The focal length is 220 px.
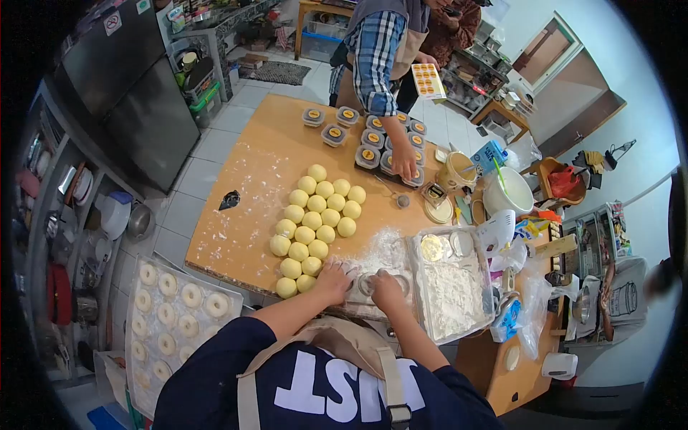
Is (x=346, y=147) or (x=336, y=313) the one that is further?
(x=346, y=147)

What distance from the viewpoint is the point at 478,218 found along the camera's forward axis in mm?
797

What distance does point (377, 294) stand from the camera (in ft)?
1.661

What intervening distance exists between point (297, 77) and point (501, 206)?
2048 millimetres

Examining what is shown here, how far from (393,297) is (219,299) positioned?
1.486ft

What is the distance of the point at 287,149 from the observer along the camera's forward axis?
2.315 ft

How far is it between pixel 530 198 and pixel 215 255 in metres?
1.144

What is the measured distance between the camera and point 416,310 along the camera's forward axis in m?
0.621

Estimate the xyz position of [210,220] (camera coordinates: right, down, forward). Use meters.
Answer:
(-0.417, -0.007, 0.573)

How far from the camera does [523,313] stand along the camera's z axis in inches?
23.95

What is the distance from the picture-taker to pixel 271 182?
2.153ft

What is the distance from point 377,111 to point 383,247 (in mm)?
420

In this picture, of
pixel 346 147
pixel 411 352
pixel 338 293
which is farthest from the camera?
pixel 346 147

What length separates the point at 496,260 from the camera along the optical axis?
0.702 meters

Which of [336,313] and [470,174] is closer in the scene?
[336,313]

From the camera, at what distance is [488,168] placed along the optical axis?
2.505ft

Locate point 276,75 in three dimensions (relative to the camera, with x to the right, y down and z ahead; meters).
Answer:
(-0.716, -1.457, 1.729)

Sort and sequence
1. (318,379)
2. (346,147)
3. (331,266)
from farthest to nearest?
1. (346,147)
2. (331,266)
3. (318,379)

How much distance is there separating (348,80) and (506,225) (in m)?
0.804

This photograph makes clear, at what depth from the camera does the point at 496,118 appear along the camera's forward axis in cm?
209.5

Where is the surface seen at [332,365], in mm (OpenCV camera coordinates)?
(-20, 171, 226)

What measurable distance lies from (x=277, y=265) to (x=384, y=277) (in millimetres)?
292
